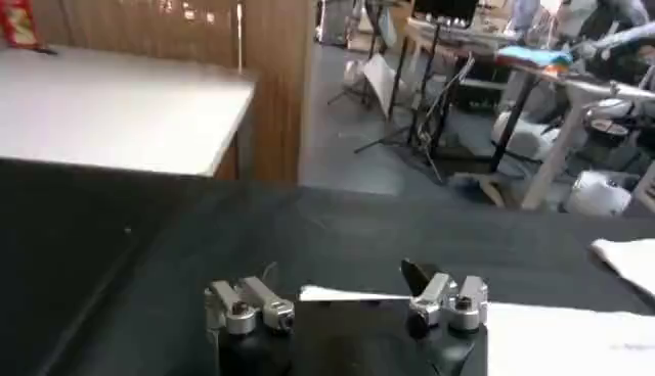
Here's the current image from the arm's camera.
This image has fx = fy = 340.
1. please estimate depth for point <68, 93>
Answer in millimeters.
667 mm
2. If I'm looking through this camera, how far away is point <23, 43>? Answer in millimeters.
867 mm
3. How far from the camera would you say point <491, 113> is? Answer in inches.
150.6 in
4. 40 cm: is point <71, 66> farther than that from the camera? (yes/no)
yes
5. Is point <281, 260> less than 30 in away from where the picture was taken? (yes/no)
yes
